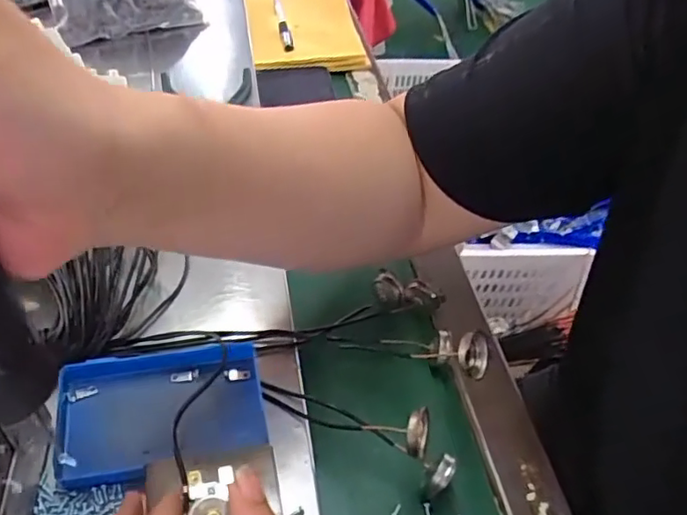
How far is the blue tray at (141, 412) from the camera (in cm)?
33.3
